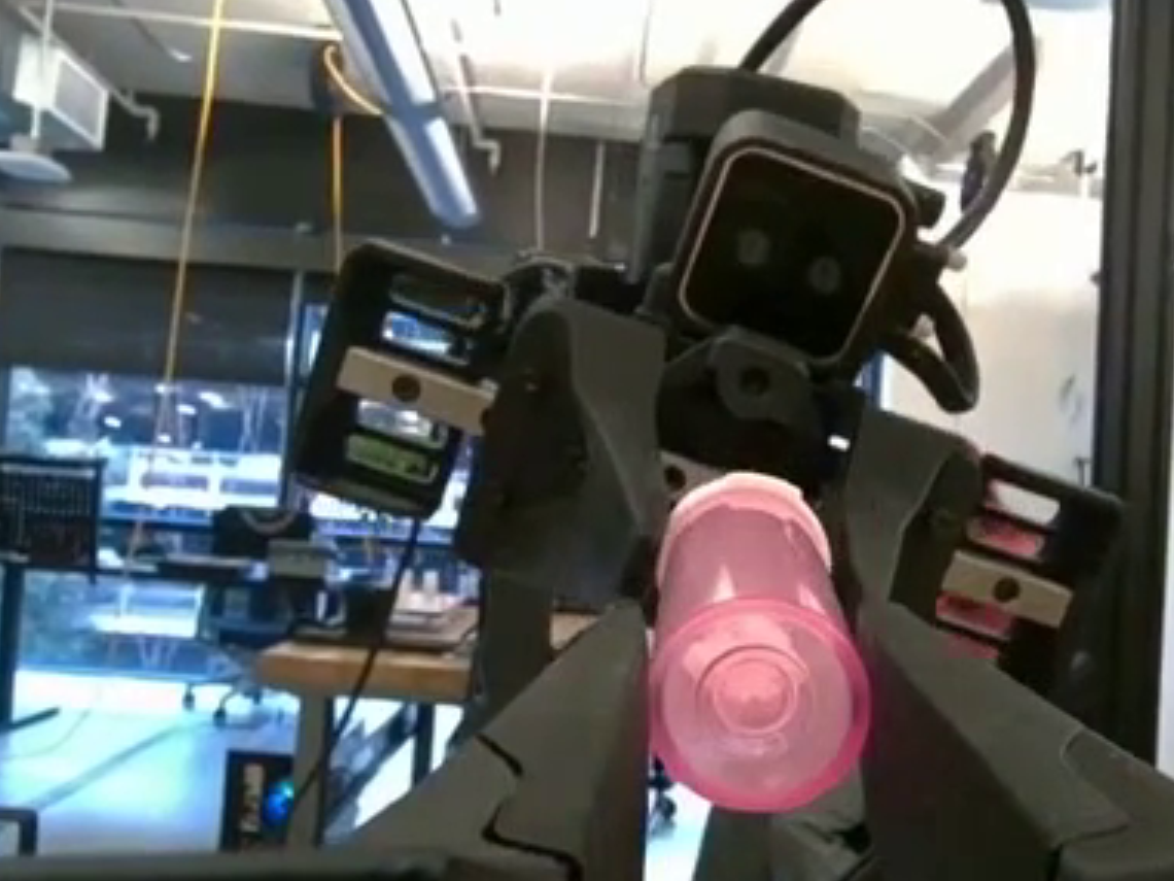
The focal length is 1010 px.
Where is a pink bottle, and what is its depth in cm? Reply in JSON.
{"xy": [758, 675], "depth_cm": 9.3}
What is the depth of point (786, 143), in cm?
22.6
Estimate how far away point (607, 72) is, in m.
3.68
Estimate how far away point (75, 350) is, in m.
4.00
